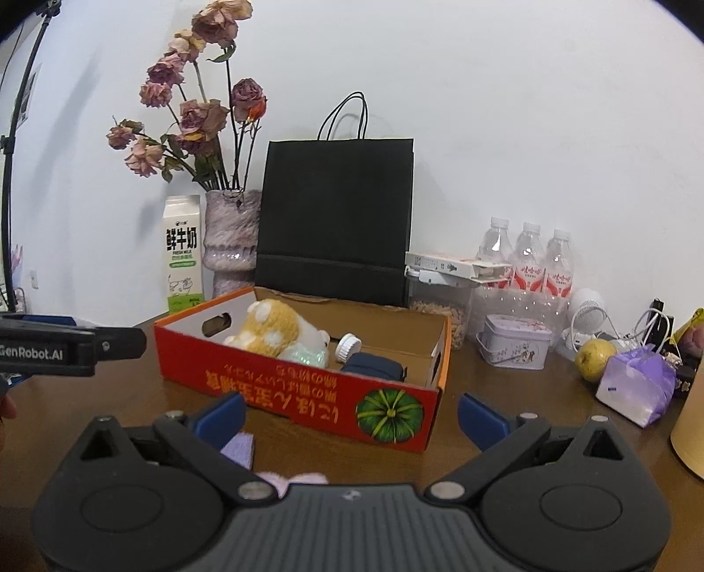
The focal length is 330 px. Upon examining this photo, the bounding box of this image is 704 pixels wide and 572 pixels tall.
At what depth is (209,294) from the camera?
25.10 inches

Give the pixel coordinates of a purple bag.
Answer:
[635,383]

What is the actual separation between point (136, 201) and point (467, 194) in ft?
2.677

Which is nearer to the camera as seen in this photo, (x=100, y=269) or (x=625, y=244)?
(x=625, y=244)

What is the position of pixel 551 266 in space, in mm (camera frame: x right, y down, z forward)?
(351, -90, 494)

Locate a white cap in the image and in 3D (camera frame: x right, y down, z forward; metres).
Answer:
[348, 346], at (-0.006, 0.038, 0.437)

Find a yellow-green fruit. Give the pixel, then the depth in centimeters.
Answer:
[596,358], 38.2 centimeters

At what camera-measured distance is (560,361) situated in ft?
1.598

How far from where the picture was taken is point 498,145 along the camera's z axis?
1.616ft

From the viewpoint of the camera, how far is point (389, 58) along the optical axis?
0.485m

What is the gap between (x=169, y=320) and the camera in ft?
1.182

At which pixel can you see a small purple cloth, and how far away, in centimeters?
(240,445), 25.2 centimeters

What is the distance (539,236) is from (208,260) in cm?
59.7

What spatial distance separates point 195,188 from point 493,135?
2.123 feet

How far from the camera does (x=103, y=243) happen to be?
0.776 m

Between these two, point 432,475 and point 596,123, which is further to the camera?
point 596,123

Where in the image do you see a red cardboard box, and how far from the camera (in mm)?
(298, 395), 292 mm

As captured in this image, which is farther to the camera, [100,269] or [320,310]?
[100,269]

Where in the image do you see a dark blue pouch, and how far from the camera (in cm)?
[375, 367], 35.7 cm

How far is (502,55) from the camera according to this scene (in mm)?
427

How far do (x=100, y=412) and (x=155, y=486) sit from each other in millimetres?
330

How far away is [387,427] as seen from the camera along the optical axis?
0.896 ft

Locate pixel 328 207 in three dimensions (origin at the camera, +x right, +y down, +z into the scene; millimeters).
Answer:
(-37, -173, 491)
